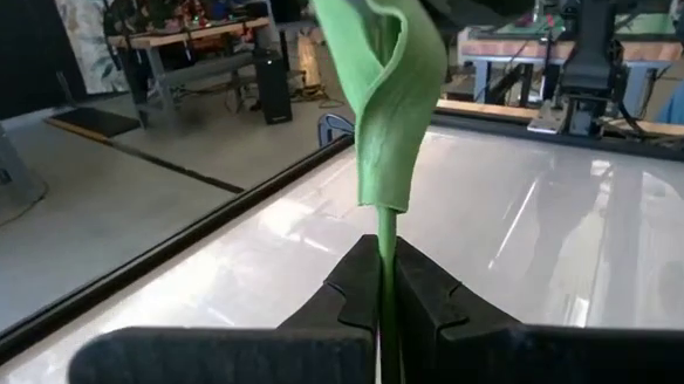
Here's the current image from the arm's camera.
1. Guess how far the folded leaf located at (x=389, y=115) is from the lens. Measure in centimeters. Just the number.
9.1
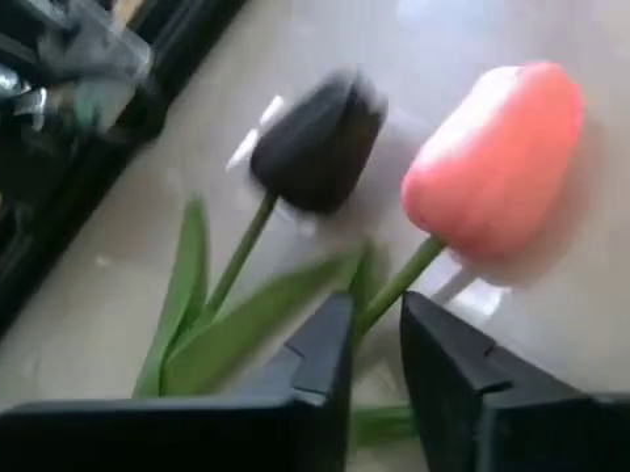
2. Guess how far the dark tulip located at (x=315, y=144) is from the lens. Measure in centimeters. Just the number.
11.7
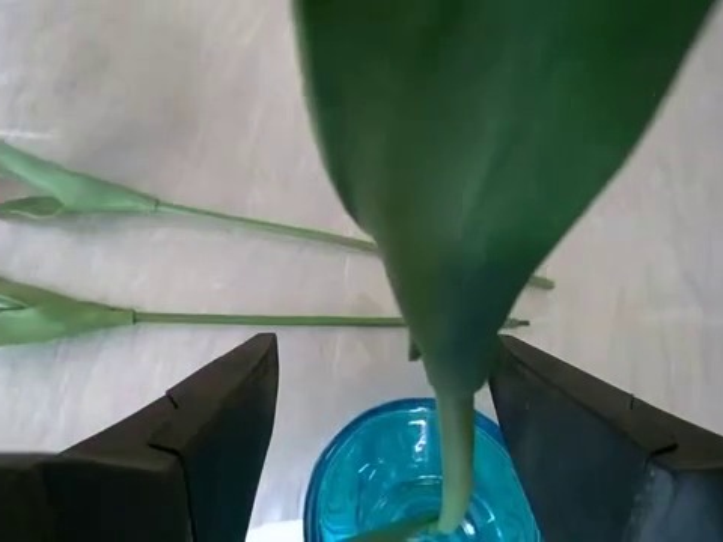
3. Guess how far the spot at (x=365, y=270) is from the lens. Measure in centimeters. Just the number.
23.3
